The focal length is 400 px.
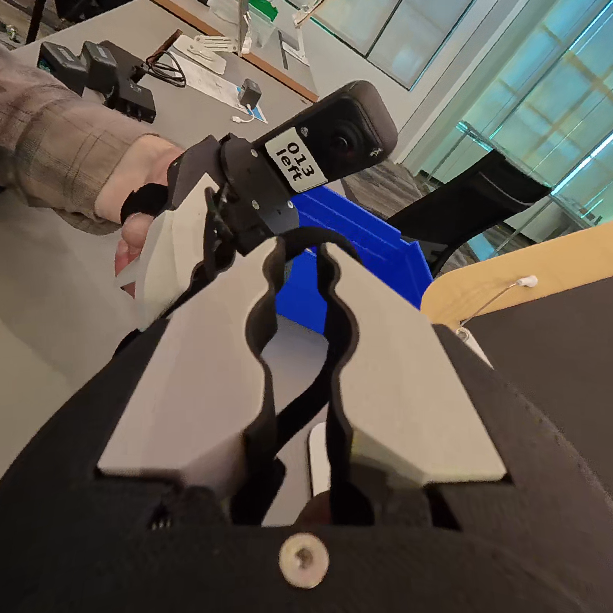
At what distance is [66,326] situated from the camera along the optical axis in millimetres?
326

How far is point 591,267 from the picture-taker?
1.079 ft

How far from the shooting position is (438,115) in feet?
15.936

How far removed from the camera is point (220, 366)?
0.271ft

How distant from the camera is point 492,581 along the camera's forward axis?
5.0cm

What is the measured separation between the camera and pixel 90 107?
0.309 meters

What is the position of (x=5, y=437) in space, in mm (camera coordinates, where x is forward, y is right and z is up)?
(255, -189, -81)

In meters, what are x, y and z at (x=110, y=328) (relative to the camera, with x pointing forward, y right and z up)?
(0.346, -0.170, -0.018)

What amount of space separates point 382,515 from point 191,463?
3.0 centimetres

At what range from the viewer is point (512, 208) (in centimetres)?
128.1

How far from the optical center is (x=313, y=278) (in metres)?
0.446

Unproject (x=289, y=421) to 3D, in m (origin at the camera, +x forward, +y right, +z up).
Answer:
(0.174, -0.007, -0.048)

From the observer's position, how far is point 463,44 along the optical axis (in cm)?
459.4

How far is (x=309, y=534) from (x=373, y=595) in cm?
1.0
